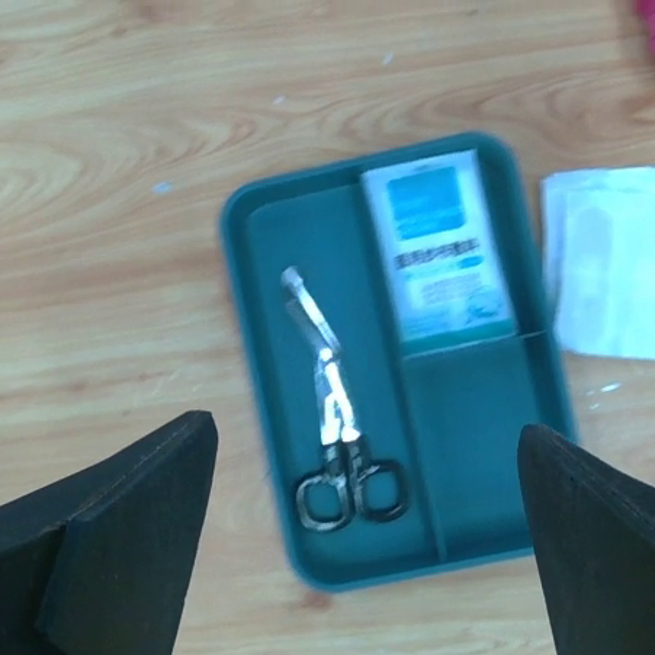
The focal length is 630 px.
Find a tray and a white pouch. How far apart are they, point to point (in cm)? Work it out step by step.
Tray: at (474, 436), depth ~ 34.1 cm
White pouch: at (612, 262), depth ~ 33.4 cm
Offset across the image ~ 11.9 cm
Depth offset = 34.1 - 33.4 = 0.7 cm
Straight-line distance = sqrt(offset across the image**2 + depth offset**2) = sqrt(11.9**2 + 0.7**2) = 11.9 cm
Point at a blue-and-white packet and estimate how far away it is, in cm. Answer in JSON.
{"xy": [434, 250], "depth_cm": 33.1}
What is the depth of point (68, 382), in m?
0.356
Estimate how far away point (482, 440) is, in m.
0.341
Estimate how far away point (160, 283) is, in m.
0.354
